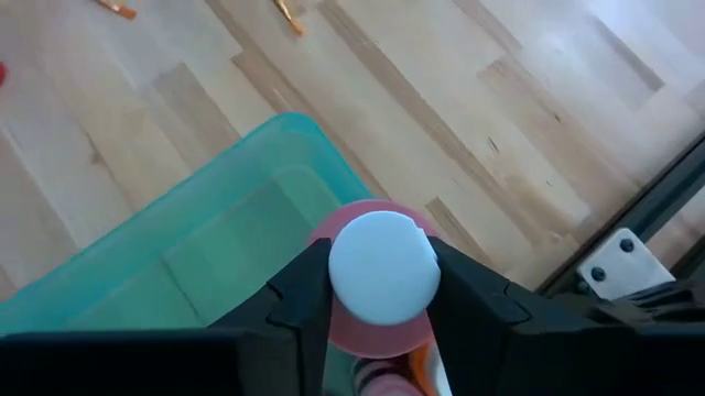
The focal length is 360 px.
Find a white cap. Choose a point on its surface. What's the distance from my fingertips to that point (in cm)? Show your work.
Where the fingertips would meet: pixel (385, 256), depth ~ 10.9 cm
White cap: pixel (382, 267), depth ~ 8.8 cm
Forward = object depth - fingertip depth = 8.8 - 10.9 = -2.1 cm
Right of the fingertips ~ -0.3 cm
Down from the fingertips ~ -0.1 cm
Straight-line distance = sqrt(forward**2 + right**2 + down**2) = sqrt((-2.1)**2 + (-0.3)**2 + (-0.1)**2) = 2.1 cm
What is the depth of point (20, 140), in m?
0.258
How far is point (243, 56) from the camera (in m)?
0.283
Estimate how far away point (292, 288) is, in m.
0.072
